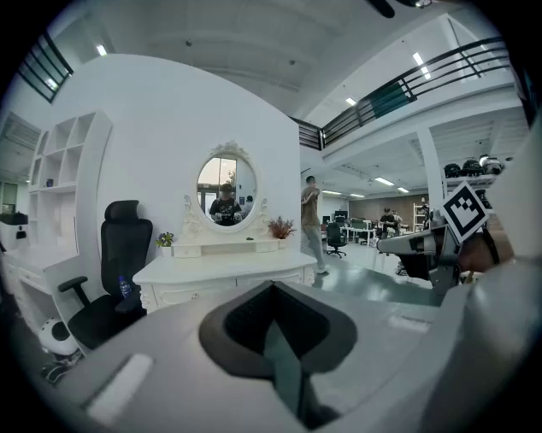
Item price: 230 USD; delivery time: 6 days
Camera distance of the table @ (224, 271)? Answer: Maybe 0.58 m.
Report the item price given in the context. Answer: 230 USD
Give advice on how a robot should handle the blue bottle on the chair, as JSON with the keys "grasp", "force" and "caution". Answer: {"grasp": "close the jaws around the middle of the body", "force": "gentle to moderate", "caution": "keep it upright in case it holds liquid"}
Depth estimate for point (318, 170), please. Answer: It's about 3.47 m away.
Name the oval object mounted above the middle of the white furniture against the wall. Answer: An ornate white-framed mirror
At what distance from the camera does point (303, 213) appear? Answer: 2.09 m from the camera.
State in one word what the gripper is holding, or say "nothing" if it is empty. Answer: Nothing
